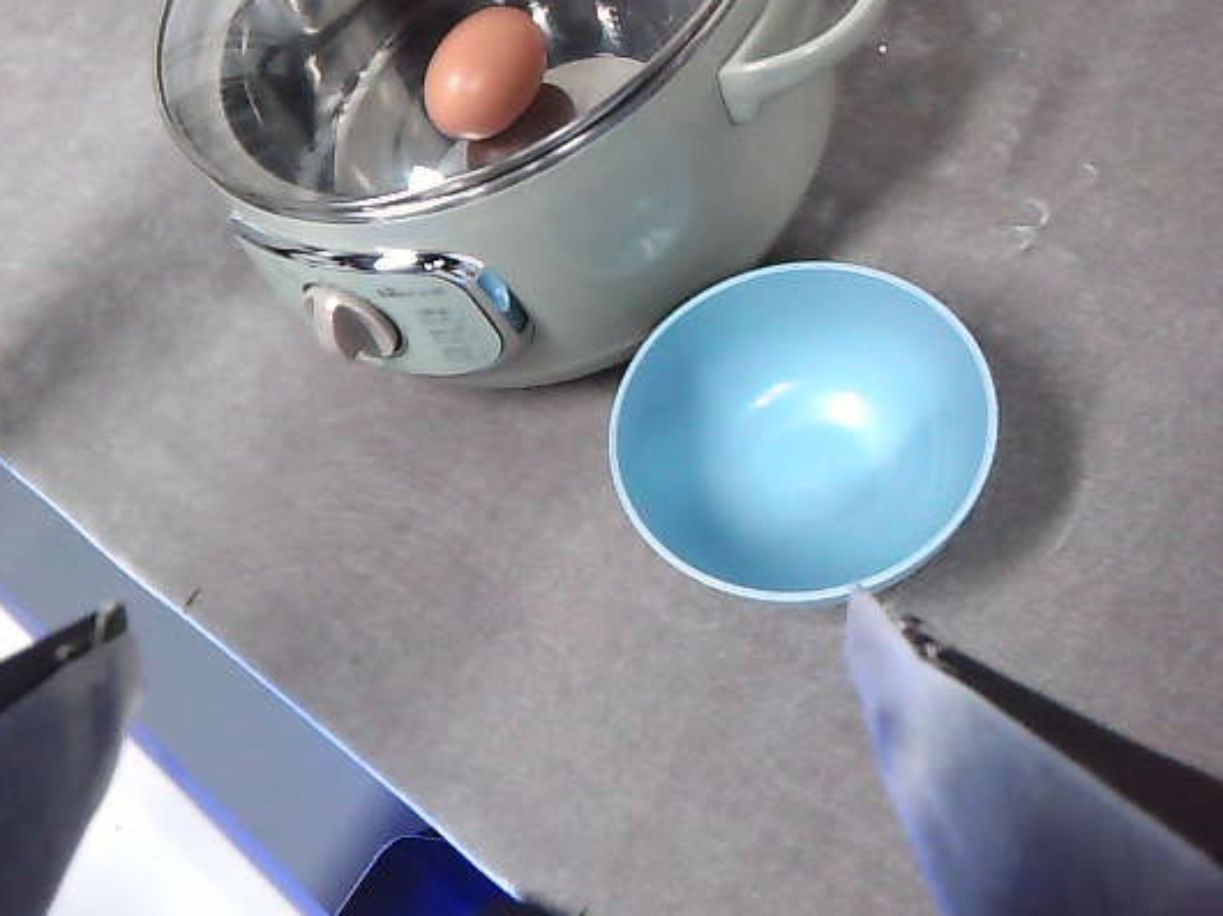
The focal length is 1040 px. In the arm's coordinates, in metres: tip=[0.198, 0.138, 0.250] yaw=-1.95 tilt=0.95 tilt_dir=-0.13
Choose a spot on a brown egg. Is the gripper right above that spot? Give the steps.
Brown egg: pixel (488, 68)
Spot straight below the gripper: (746, 890)
Error right in the picture ≈ -0.058 m
Error up in the picture ≈ 0.296 m
Picture right, in the arm's axes = (cos(yaw), sin(yaw)) = (cos(-1.95), sin(-1.95)) = (-0.370, -0.929)
Picture up, in the arm's axes = (-sin(yaw), cos(yaw)) = (0.929, -0.370)
Move = error right × picture right + error up × picture up = -0.058 × (-0.370, -0.929) + 0.296 × (0.929, -0.370) = (0.296, -0.056) m
Target = tip + move = (0.198, 0.138) + (0.296, -0.056) = (0.494, 0.082) m
Length of the move = √(0.296² + (-0.056)²) = 0.301 m
Lined up (within 0.02 m)? 0.301 ≥ 0.02, so no
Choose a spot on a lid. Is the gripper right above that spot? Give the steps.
Lid: pixel (303, 38)
Spot straight below the gripper: (746, 890)
Error right in the picture ≈ -0.140 m
Error up in the picture ≈ 0.334 m
Picture right, in the arm's axes = (cos(yaw), sin(yaw)) = (cos(-1.95), sin(-1.95)) = (-0.370, -0.929)
Picture up, in the arm's axes = (-sin(yaw), cos(yaw)) = (0.929, -0.370)
Move = error right × picture right + error up × picture up = -0.140 × (-0.370, -0.929) + 0.334 × (0.929, -0.370) = (0.362, 0.006) m
Target = tip + move = (0.198, 0.138) + (0.362, 0.006) = (0.560, 0.144) m
Length of the move = √(0.362² + 0.006²) = 0.362 m
Lined up (within 0.02 m)? 0.362 ≥ 0.02, so no
